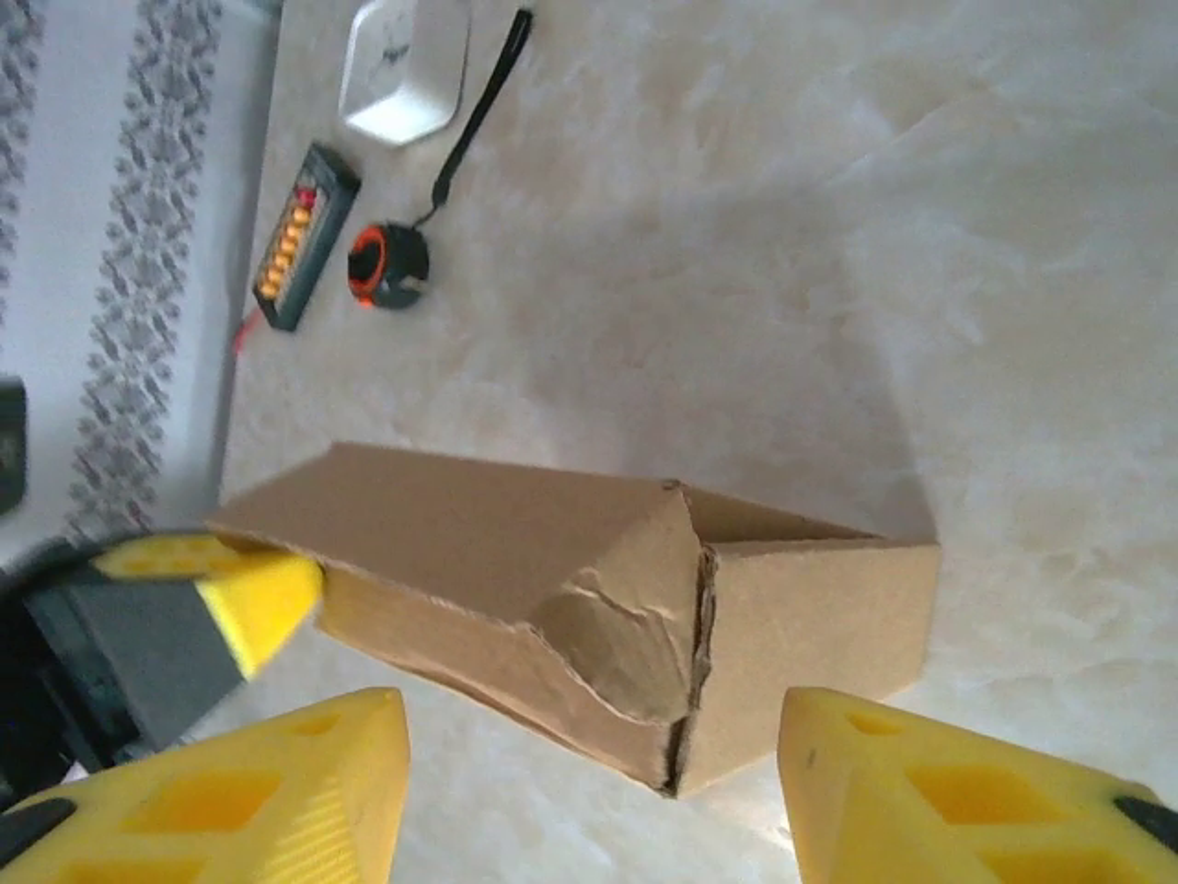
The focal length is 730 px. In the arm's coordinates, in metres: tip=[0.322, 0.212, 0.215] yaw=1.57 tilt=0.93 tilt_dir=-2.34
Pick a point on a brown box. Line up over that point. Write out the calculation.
Brown box: at (639, 617)
Spot straight below the gripper: (1011, 616)
Offset right in the image ≈ -0.024 m
Offset up in the image ≈ 0.010 m
Image right, in the arm's axes = (cos(yaw), sin(yaw)) = (cos(1.57), sin(1.57)) = (0.001, 1.000)
Image up, in the arm's axes = (-sin(yaw), cos(yaw)) = (-1.000, 0.001)
Move = offset right × image right + offset up × image up = -0.024 × (0.001, 1.000) + 0.010 × (-1.000, 0.001) = (-0.010, -0.024) m
Goal = tip + move = (0.322, 0.212) + (-0.010, -0.024) = (0.312, 0.188) m
Length of the move = √((-0.010)² + (-0.024)²) = 0.026 m
Lined up before moving (within 0.02 m)? 0.026 ≥ 0.02, so no
